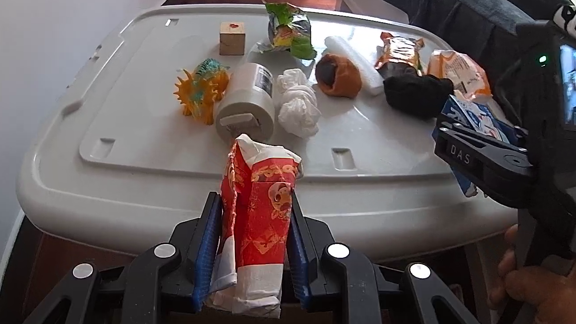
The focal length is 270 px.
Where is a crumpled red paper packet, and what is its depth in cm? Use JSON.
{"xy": [258, 215], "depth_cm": 9.6}
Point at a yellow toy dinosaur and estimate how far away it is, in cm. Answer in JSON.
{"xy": [202, 91], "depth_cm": 23.9}
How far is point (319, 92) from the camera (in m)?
0.306
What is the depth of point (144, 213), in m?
0.185
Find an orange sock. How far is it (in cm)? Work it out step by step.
Location: (340, 75)
Edge pixels: (336, 97), (342, 54)
Apparent size = sqrt((342 - 336)**2 + (97 - 54)**2) = 43 px
Physical size ~ 4.9 cm
Depth = focal length * physical size / apparent size = 270 * 4.9 / 43 = 30.8 cm
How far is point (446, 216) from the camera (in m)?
0.187
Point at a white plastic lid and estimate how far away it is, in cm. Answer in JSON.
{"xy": [144, 158], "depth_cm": 22.6}
